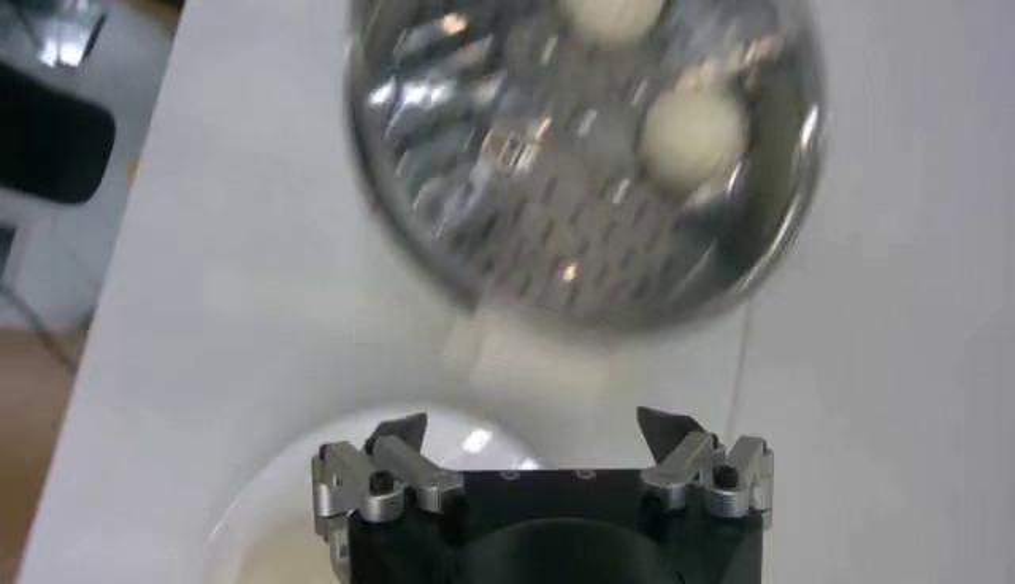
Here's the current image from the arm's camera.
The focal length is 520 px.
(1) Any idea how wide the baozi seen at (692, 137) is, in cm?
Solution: 7.5 centimetres or so.
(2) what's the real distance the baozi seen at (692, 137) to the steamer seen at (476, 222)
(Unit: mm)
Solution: Best guess: 158 millimetres.
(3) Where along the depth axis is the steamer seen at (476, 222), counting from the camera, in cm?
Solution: I'd say 33.3 centimetres.
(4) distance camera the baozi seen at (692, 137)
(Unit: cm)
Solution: Its depth is about 35.2 centimetres.
